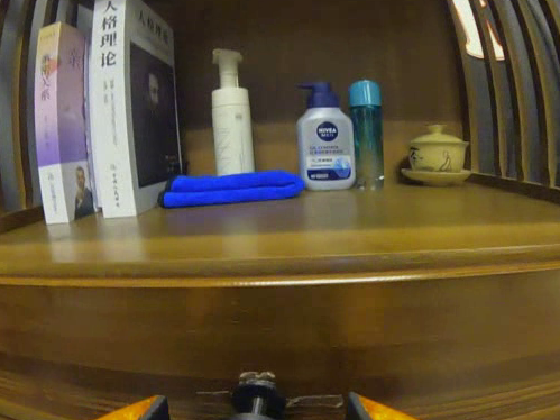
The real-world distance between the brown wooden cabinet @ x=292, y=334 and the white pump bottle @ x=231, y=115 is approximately 309 mm.
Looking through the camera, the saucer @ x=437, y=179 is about 409 mm away.
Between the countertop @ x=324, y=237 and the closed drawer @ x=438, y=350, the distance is 90 mm.
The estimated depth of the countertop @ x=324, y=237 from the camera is 195 mm.
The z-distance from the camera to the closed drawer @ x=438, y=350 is 153 mm.
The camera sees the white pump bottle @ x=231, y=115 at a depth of 396 mm.
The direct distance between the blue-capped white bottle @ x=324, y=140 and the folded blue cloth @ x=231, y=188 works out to 121 mm.
